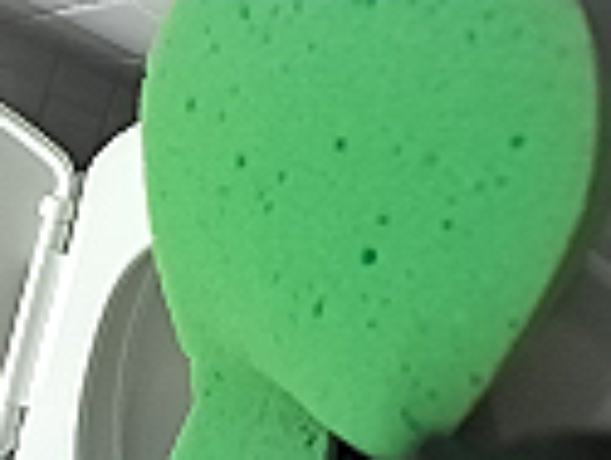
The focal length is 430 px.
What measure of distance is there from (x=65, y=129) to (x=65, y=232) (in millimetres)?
370

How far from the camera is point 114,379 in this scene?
1.122 ft

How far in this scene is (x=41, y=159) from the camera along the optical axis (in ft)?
1.126

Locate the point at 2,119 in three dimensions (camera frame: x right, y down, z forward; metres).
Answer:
(-0.229, -0.083, 0.319)

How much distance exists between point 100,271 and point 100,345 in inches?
2.23

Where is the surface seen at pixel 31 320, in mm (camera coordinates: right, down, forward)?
(-218, 72, 336)

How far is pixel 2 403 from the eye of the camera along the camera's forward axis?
0.335 meters

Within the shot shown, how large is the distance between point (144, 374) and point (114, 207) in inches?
6.03

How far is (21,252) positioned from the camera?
0.344 m

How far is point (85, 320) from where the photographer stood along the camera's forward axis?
31.5cm

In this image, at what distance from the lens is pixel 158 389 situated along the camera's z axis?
374 millimetres

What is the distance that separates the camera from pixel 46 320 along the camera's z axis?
33.7cm

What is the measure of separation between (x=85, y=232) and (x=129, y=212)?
0.059 m

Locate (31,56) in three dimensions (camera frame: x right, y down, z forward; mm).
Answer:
(-380, -241, 587)

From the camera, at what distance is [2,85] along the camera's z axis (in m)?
0.578

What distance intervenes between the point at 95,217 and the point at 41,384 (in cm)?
13.9

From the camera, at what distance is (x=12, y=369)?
33.4 cm
